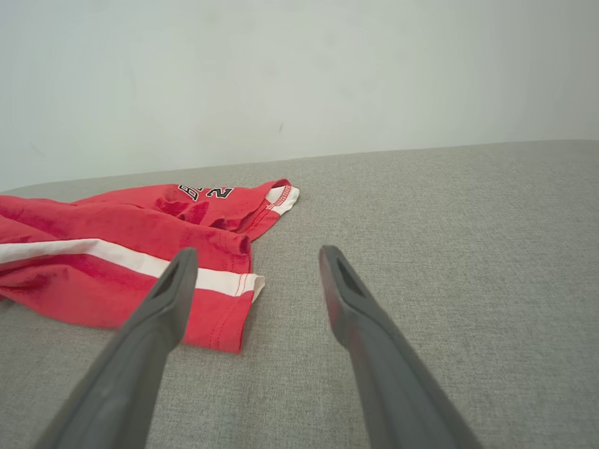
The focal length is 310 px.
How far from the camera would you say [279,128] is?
0.598 m

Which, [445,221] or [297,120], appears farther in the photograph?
[297,120]

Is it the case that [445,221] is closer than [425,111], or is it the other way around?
[445,221]

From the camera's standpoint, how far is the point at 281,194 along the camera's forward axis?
304mm

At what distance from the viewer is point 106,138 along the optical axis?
24.95 inches

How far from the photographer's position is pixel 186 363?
17.5 cm

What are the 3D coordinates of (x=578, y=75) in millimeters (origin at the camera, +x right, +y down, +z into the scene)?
(443, -237, 519)

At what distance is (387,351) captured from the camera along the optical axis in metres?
0.071

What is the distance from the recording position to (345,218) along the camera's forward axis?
0.281 m

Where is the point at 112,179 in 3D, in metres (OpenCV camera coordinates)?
(-0.290, -0.070, 0.449)

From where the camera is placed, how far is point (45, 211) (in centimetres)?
24.9

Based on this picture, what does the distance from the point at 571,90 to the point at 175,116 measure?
0.692m

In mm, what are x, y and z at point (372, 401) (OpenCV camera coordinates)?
(16, 40, 67)

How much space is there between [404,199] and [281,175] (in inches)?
6.06

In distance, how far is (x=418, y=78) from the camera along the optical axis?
541 millimetres

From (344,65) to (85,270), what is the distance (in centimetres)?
50.5

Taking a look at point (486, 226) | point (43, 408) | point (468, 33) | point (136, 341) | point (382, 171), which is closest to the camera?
point (136, 341)

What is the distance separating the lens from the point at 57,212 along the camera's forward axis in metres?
0.246

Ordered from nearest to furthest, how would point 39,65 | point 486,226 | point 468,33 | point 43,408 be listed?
point 43,408
point 486,226
point 468,33
point 39,65

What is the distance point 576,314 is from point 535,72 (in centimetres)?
49.9

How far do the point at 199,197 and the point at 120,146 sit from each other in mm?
451

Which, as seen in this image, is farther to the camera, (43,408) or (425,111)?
(425,111)

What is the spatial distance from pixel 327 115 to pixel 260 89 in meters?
0.132
